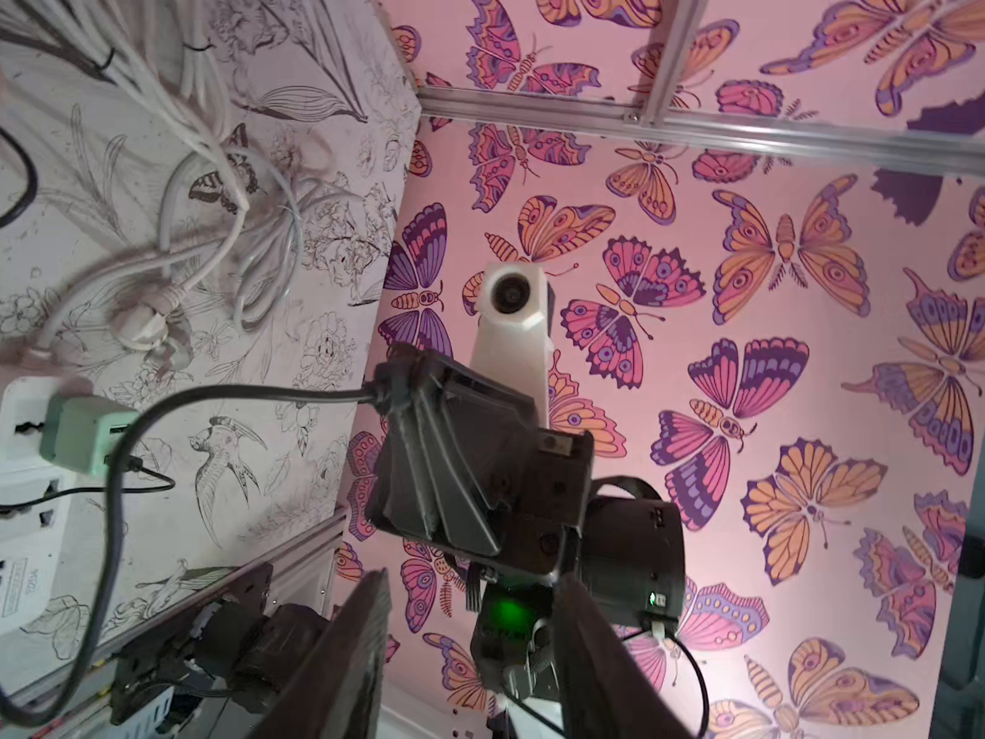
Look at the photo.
### Quick one: lateral offset from the jaws to the green adapter?
A. 23.8cm left
B. 23.8cm right
A

### If the gripper moves 10cm in the direction it points, is it still short of the green adapter, or not?
A. Yes
B. No
A

